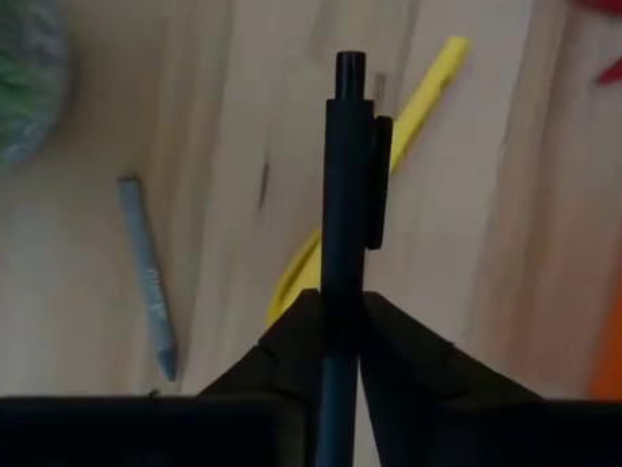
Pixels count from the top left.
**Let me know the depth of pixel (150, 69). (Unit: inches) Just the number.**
6.9

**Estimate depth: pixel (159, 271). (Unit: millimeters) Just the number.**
185

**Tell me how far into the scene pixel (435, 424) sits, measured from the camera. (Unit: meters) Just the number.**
0.060

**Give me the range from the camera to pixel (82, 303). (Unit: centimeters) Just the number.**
18.8

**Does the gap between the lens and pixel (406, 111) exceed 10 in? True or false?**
false

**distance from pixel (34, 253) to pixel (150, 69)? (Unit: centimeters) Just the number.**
9.3

